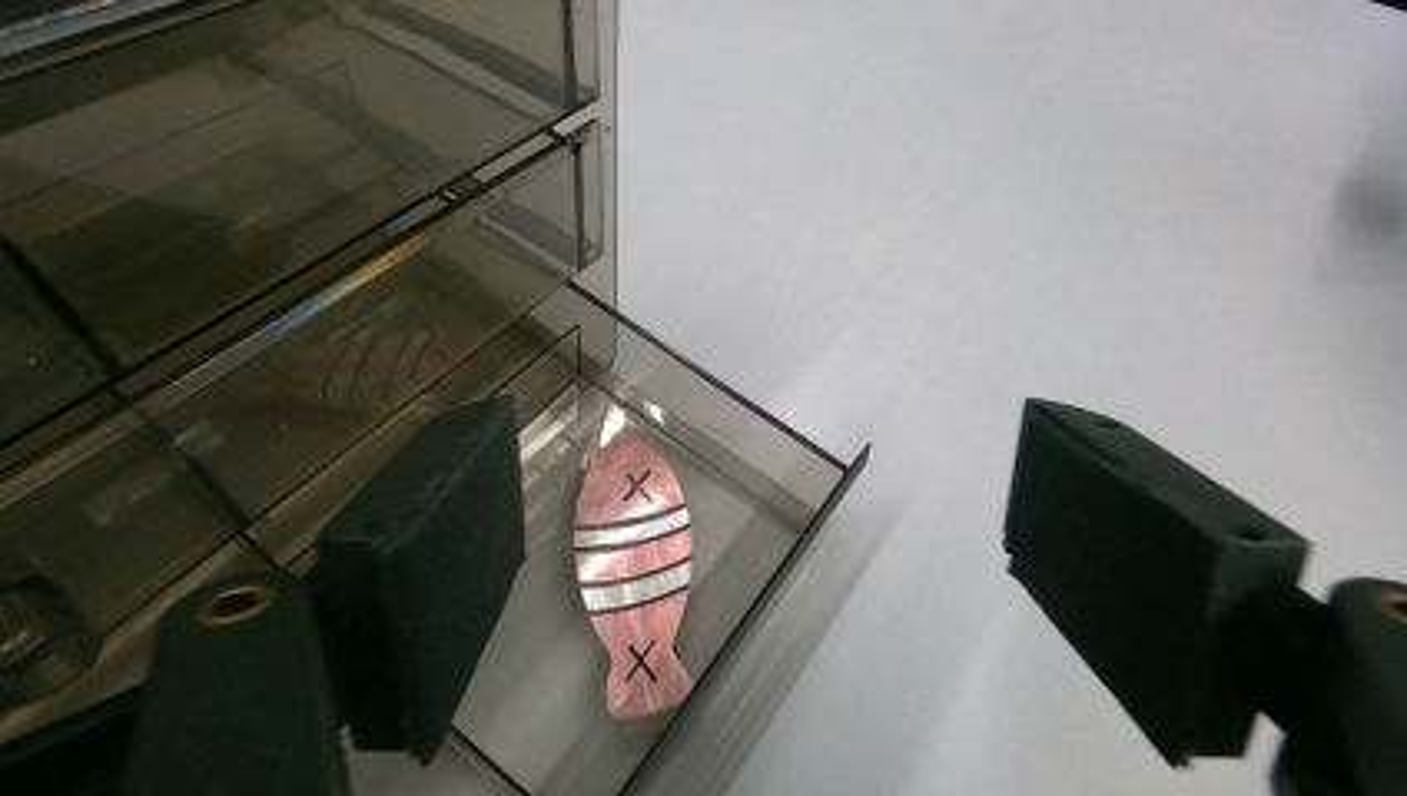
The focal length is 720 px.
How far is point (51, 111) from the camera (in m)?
0.06
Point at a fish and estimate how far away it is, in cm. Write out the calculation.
Location: (632, 529)
Endpoints: (633, 436), (633, 718)
Apparent span = 718 - 436 = 282 px
True span ~ 5.7 cm
Depth = focal length * true span / apparent span = 720 * 5.7 / 282 = 14.6 cm
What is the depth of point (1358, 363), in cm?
20.7
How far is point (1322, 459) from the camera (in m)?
0.18
